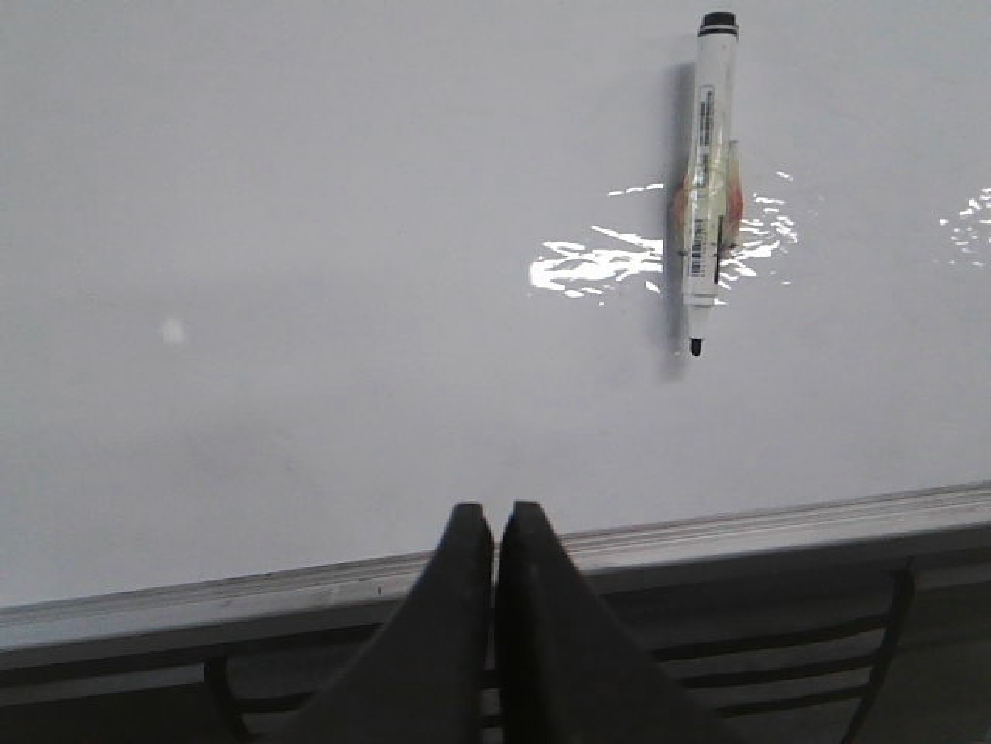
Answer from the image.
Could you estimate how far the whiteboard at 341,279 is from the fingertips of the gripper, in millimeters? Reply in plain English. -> The gap between the jaw tips and the whiteboard at 341,279 is about 230 mm.
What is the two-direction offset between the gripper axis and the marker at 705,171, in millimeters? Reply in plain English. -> To line the gripper up with the marker at 705,171, it should move 87 mm right and 28 mm up.
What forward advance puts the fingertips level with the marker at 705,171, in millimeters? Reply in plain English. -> Ignoring sideways offset, the marker at 705,171 is ahead of the fingertips along the tool axis by 212 mm.
